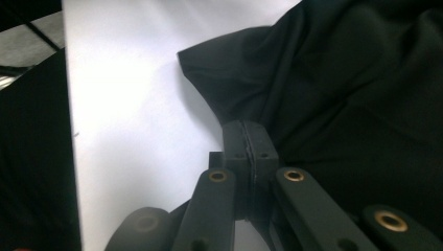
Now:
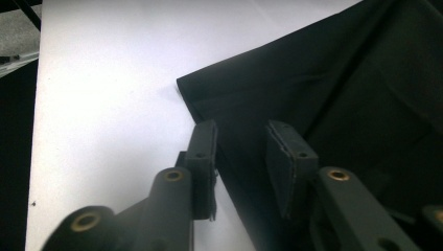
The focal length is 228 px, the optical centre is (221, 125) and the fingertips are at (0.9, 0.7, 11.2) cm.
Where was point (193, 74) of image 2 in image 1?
[193, 49]
